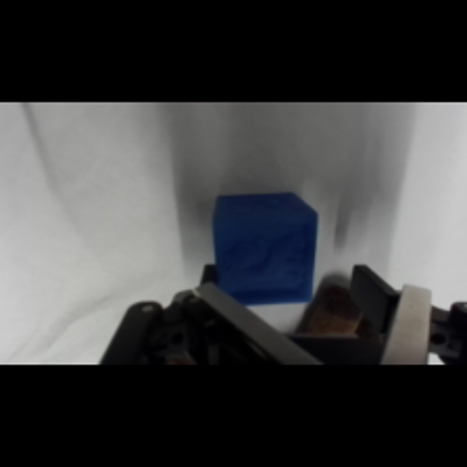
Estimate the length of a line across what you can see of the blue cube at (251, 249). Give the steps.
Real span ≈ 5.4 cm
Endpoints: (215, 249), (313, 249)
Apparent span = 313 - 215 = 98 px
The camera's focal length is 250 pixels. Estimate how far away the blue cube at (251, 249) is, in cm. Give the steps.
Depth = focal length × real span / apparent span = 250 × 5.4 / 98 = 13.8 cm
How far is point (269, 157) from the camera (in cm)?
16.8
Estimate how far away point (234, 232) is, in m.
0.138
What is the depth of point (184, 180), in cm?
17.2
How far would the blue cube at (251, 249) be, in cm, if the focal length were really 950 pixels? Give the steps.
Depth = focal length × real span / apparent span = 950 × 5.4 / 98 = 52.3 cm
